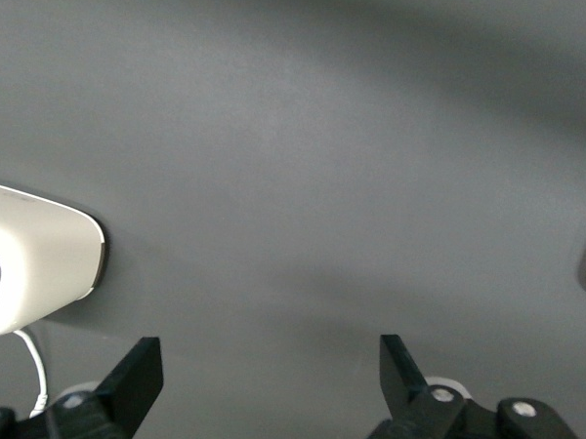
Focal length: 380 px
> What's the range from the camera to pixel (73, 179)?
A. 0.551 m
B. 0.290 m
A.
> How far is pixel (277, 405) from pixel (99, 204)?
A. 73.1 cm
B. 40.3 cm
B.
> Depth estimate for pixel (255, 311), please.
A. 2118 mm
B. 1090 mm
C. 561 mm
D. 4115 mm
C.
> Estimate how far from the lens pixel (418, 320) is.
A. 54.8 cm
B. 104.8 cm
A.
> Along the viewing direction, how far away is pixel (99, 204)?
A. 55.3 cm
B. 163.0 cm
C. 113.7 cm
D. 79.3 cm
A.
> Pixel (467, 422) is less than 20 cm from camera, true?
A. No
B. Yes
B.
